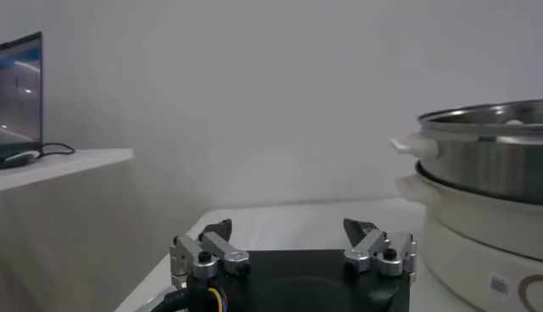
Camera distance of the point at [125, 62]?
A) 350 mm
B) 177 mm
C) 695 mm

C

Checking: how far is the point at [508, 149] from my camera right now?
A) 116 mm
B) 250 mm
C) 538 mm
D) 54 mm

B

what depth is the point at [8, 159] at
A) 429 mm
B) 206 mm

A

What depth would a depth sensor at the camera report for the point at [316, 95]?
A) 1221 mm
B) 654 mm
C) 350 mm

B

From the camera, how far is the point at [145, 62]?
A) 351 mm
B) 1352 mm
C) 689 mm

C

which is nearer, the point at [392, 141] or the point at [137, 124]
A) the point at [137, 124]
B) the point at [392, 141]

B

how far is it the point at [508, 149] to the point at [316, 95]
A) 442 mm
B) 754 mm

A

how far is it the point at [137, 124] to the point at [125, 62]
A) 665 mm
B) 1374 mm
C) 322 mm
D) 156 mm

D

